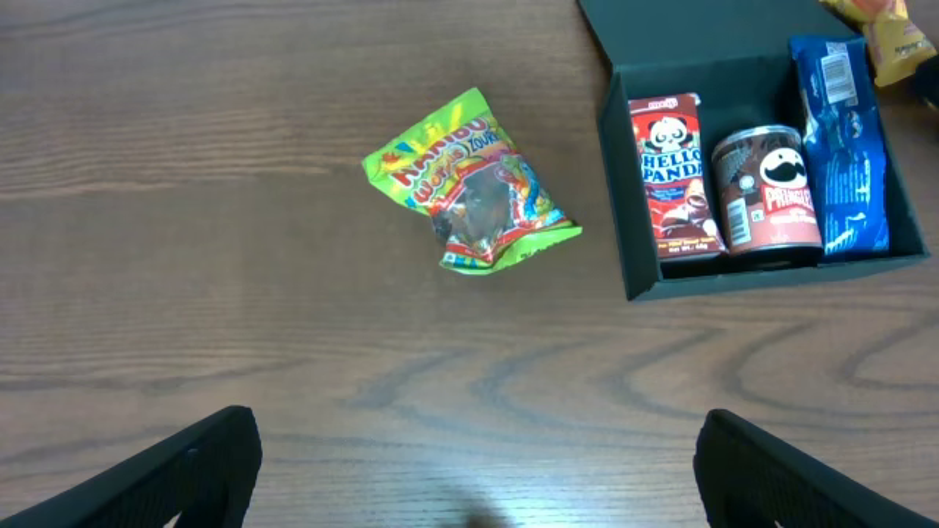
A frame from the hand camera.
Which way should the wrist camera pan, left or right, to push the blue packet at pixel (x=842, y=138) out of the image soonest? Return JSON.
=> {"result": "left"}
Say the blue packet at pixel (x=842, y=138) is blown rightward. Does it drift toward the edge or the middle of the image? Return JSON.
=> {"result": "the edge"}
